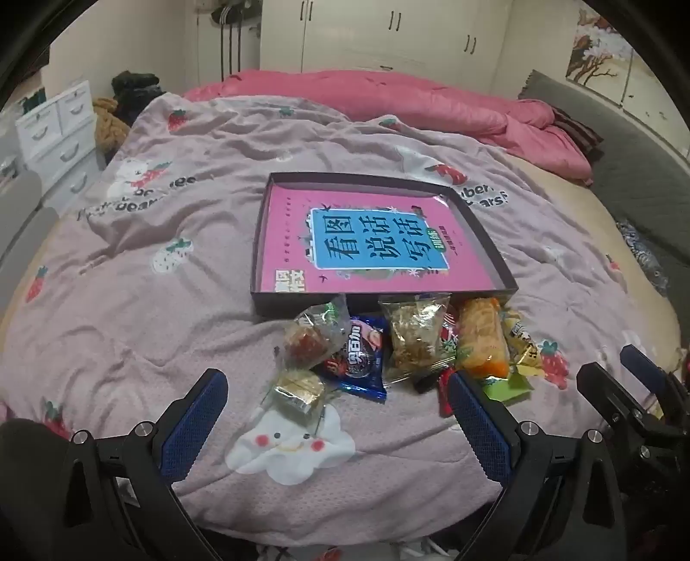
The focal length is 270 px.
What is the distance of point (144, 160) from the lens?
39.5cm

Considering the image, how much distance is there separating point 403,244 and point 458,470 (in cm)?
26.6

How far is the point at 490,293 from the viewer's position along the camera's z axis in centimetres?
26.5

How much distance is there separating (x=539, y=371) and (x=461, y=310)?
4.19 inches

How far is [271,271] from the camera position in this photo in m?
0.275

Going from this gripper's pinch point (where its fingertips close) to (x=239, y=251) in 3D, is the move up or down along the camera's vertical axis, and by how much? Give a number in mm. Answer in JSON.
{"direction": "up", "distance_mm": 85}

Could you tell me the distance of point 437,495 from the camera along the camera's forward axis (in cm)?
16.4

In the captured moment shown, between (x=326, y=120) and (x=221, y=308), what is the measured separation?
0.552 meters

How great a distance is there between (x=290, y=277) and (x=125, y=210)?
28.4 centimetres

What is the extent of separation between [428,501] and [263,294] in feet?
0.744

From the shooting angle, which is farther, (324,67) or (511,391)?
(324,67)

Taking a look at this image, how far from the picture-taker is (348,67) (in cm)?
180.8

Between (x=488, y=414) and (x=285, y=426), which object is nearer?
(x=488, y=414)

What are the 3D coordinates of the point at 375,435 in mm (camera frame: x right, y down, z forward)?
(28, 111, 190)

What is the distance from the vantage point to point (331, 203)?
0.367 m

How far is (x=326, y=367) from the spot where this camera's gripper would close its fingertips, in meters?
0.084

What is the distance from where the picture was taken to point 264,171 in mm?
399

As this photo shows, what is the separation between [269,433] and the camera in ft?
0.598

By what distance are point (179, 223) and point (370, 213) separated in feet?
0.876

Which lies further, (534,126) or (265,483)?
(534,126)

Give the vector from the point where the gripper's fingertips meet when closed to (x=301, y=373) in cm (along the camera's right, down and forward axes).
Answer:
(-2.9, 2.6, 7.0)

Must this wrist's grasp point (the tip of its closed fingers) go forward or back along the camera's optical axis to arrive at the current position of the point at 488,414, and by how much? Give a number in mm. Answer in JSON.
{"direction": "back", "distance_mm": 58}

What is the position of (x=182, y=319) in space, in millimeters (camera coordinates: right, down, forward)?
(-149, 23, 221)

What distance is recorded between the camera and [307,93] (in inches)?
22.81

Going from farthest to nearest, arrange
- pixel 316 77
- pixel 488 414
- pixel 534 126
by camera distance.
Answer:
pixel 534 126
pixel 316 77
pixel 488 414

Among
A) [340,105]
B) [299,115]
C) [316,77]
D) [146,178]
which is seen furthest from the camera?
[316,77]

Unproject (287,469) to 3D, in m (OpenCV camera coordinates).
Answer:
(-0.039, 0.130, 0.167)
